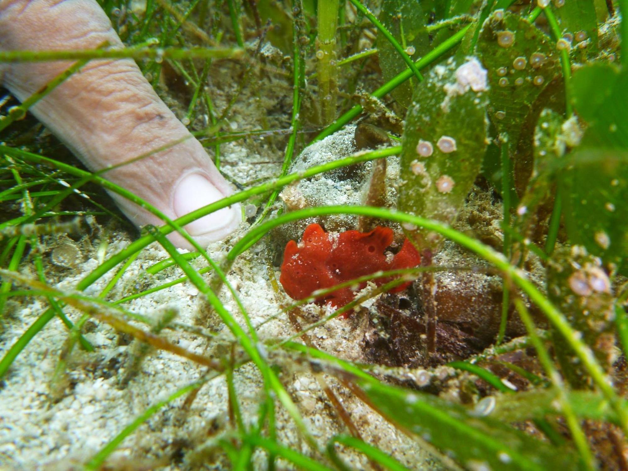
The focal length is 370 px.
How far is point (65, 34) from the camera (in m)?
0.096
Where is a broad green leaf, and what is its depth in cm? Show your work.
Position in the image: (443, 142)
Endpoints: (420, 246), (462, 59)
Apparent span = sqrt((462 - 420)**2 + (246 - 59)**2) = 192 px
Physical span ~ 3.6 cm
Distance from the camera = focal length * physical span / apparent span = 370 * 3.6 / 192 = 6.9 cm
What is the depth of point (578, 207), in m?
0.062
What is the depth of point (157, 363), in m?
0.078
